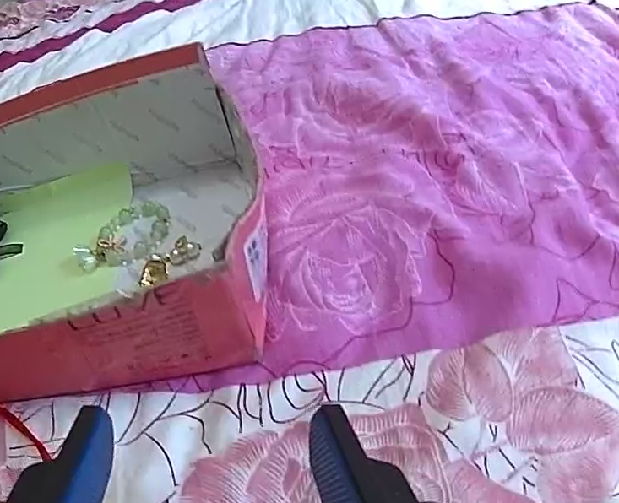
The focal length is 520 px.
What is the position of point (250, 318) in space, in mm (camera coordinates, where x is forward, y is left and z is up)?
(194, 22, -25)

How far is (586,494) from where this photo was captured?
5.39 inches

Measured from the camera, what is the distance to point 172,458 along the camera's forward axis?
170mm

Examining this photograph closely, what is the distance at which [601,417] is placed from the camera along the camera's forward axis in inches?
6.20

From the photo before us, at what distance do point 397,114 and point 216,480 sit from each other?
9.22 inches

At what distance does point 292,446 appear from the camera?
17.0cm

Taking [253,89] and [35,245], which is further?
[253,89]

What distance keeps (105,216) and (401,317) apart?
0.634ft

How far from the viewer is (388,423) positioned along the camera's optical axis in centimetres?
17.1

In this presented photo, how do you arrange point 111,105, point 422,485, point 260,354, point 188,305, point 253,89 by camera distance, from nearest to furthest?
point 422,485, point 188,305, point 260,354, point 111,105, point 253,89

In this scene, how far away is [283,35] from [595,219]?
0.389 meters

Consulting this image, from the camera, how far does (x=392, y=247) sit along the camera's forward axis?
23.1 cm

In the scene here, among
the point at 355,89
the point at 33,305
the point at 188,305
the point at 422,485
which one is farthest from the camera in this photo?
the point at 355,89

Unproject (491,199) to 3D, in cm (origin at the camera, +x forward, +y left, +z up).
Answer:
(24.7, -9.2, 2.6)

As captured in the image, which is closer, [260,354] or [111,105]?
[260,354]

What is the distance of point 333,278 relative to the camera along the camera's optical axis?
0.226 metres

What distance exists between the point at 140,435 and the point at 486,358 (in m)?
0.133

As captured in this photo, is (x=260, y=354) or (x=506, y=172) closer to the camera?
(x=260, y=354)

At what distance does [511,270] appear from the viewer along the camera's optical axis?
8.06 inches

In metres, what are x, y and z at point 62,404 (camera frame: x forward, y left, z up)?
(0.193, 0.102, -0.065)

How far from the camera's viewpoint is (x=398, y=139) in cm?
29.8

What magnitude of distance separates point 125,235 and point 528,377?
0.218 meters

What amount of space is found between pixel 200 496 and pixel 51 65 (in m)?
0.660
